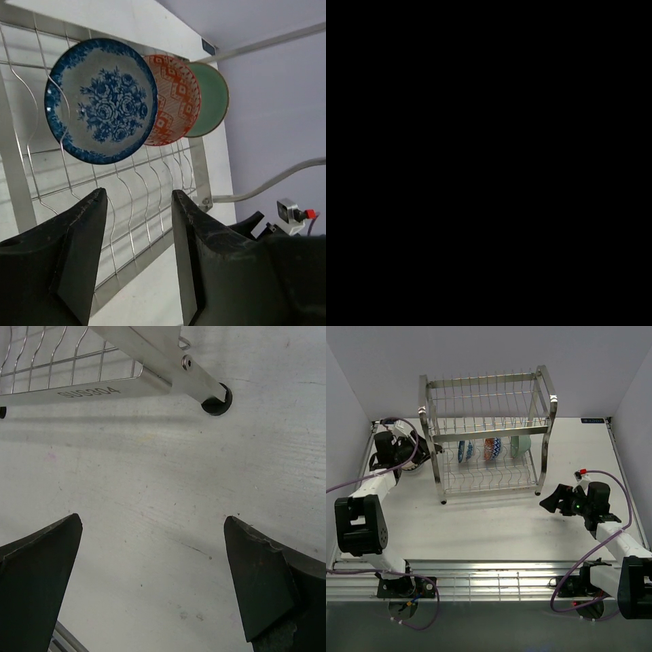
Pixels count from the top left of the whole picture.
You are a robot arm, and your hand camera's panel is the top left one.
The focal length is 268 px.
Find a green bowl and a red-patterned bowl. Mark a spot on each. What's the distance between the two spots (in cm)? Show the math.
Green bowl: at (214, 98), depth: about 42.2 cm
Red-patterned bowl: at (178, 95), depth: about 38.2 cm
Offset across the image: about 6.1 cm
Depth offset = 42.2 - 38.2 = 4.0 cm
Distance = sqrt(offset across the image^2 + depth offset^2) = sqrt(6.1^2 + 4.0^2) = 7.3 cm
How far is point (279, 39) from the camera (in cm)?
43.9
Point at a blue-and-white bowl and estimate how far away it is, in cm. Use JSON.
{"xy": [101, 100], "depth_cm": 30.3}
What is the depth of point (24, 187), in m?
0.210
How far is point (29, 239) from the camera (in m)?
0.078
